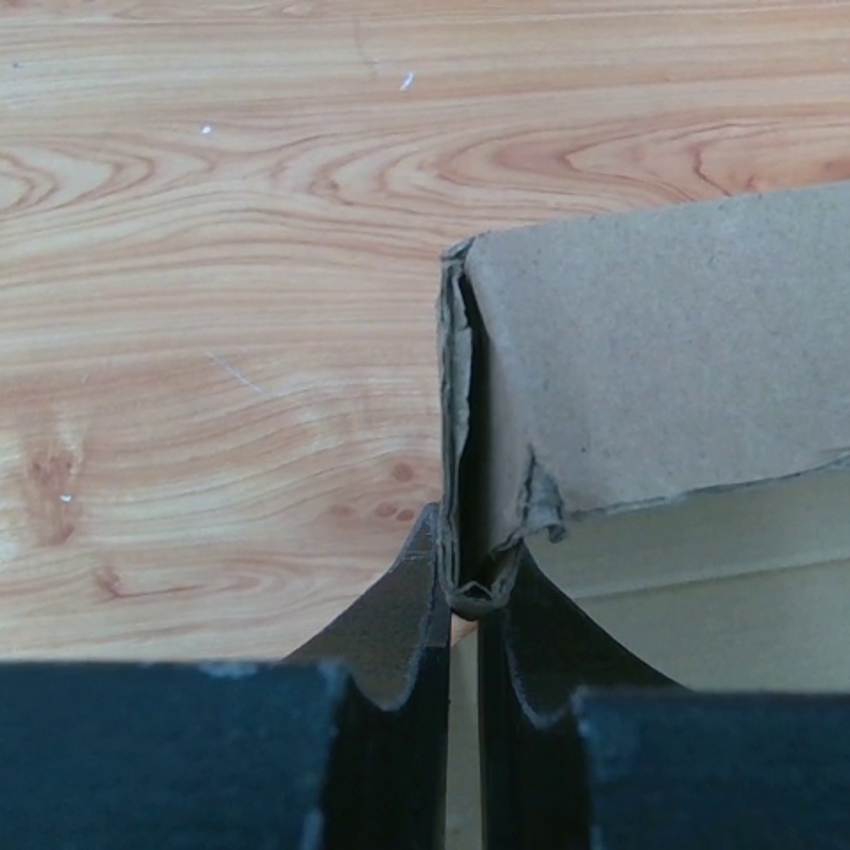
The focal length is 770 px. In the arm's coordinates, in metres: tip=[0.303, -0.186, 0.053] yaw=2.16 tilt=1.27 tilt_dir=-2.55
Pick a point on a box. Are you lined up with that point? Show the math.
Box: pixel (822, 399)
Where the gripper would land if lowered straight down: (468, 567)
Offset right in the picture ≈ 0.039 m
Offset up in the picture ≈ -0.005 m, ignoring height (the point only appears above the landing spot because of the viewpoint)
Picture right, in the arm's axes = (cos(yaw), sin(yaw)) = (cos(2.16), sin(2.16)) = (-0.556, 0.831)
Picture up, in the arm's axes = (-sin(yaw), cos(yaw)) = (-0.831, -0.556)
Move = offset right × picture right + offset up × picture up = 0.039 × (-0.556, 0.831) + (-0.005) × (-0.831, -0.556) = (-0.018, 0.035) m
Target = tip + move = (0.303, -0.186) + (-0.018, 0.035) = (0.285, -0.151) m
Length of the move = √((-0.018)² + 0.035²) = 0.039 m
Lined up (within 0.02 m)? 0.039 ≥ 0.02, so no
